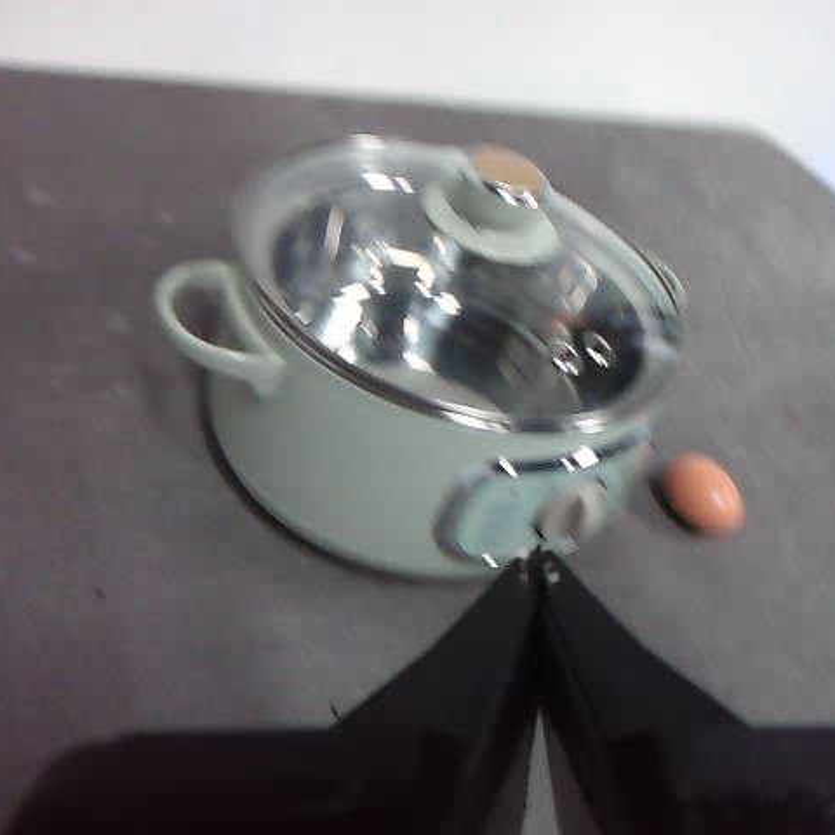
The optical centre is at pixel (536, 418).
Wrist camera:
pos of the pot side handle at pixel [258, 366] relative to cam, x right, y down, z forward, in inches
[-4.7, -0.9, 13.4]
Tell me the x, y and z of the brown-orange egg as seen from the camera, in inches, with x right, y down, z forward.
[4.3, 2.0, 20.5]
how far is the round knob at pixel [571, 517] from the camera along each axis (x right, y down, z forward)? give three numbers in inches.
[0.7, 1.9, 15.0]
